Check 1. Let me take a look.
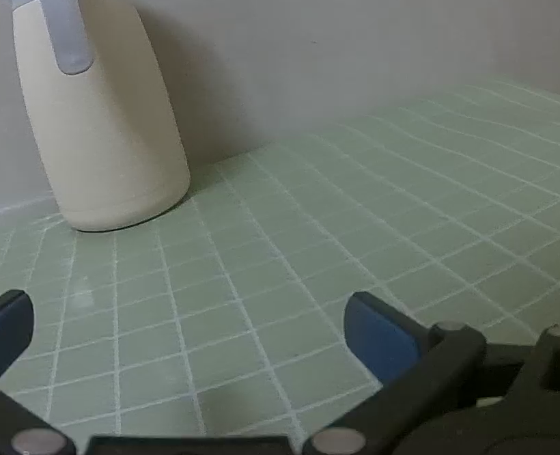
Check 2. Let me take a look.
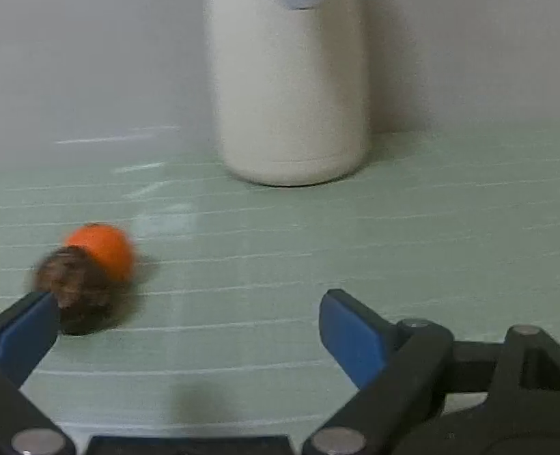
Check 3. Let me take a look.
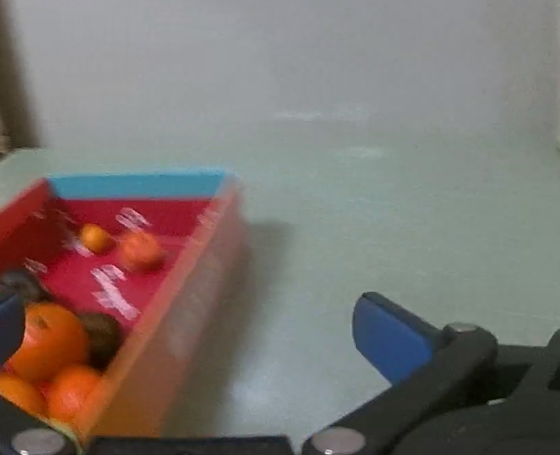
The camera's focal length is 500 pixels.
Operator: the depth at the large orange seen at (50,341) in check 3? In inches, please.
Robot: Roughly 8.3 inches.
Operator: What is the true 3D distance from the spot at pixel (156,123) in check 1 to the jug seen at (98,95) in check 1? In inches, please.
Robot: Estimated: 2.3 inches.
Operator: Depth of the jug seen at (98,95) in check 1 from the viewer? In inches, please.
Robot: Approximately 14.4 inches.
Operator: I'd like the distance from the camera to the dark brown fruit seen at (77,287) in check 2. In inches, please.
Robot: Approximately 9.1 inches.
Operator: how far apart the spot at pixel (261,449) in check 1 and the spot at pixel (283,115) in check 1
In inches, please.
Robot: Somewhere around 20.2 inches.
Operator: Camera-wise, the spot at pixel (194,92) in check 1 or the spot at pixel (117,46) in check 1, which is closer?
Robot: Going with the spot at pixel (117,46) in check 1.
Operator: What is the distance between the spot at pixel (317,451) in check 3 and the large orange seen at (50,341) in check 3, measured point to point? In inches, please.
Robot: They're about 7.4 inches apart.
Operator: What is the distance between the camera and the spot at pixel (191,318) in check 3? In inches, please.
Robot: Its depth is about 9.9 inches.
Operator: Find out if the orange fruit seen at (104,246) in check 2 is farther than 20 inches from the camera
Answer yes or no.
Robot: No.
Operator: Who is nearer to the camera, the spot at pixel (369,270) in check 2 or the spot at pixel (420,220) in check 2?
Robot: The spot at pixel (369,270) in check 2 is in front.
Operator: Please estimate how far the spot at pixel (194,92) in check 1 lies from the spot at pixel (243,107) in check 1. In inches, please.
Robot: About 2.2 inches.
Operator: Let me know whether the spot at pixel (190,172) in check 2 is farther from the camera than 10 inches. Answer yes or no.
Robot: Yes.
